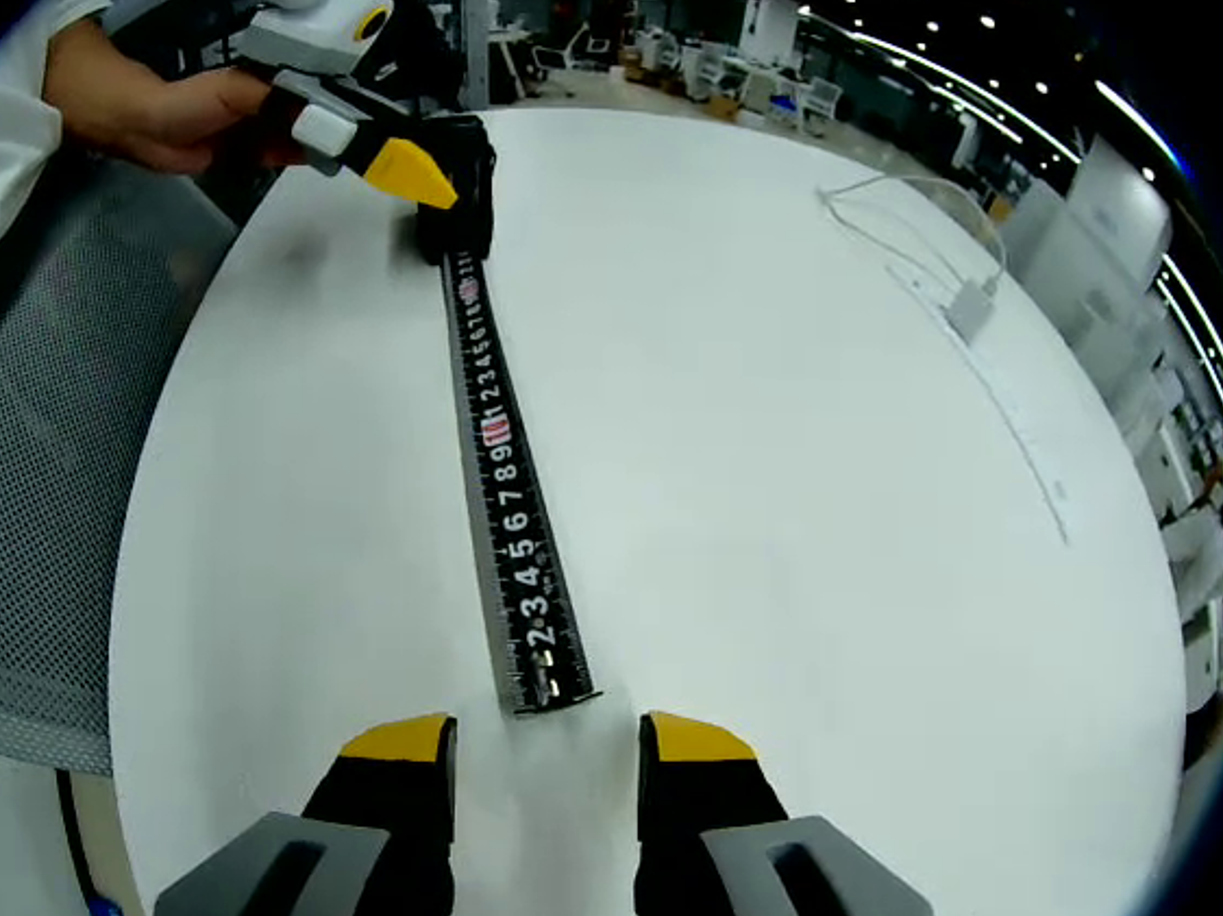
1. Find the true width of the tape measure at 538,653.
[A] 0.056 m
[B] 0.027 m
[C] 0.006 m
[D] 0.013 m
B
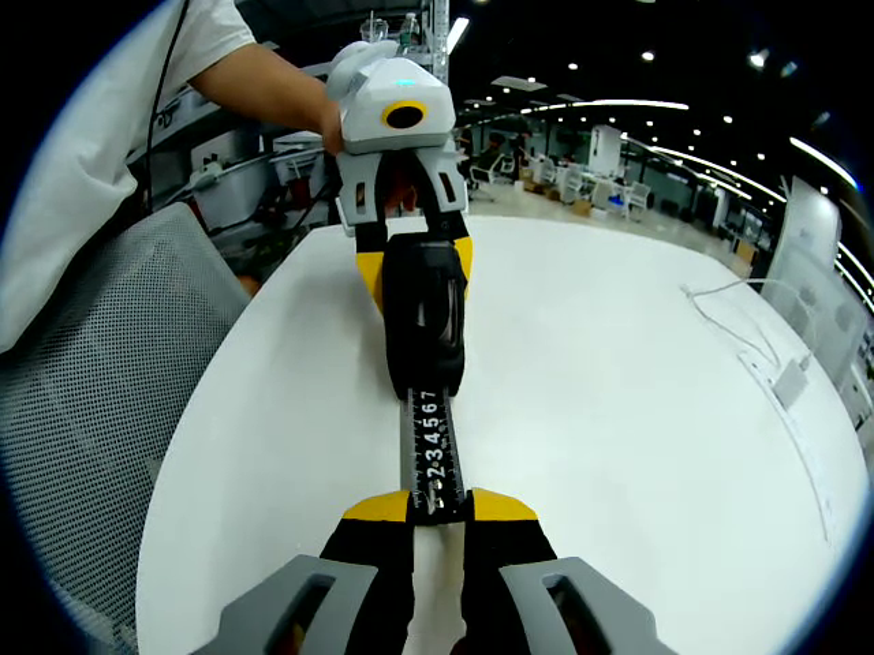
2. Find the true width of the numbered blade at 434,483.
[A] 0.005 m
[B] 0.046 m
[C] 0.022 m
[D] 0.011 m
C
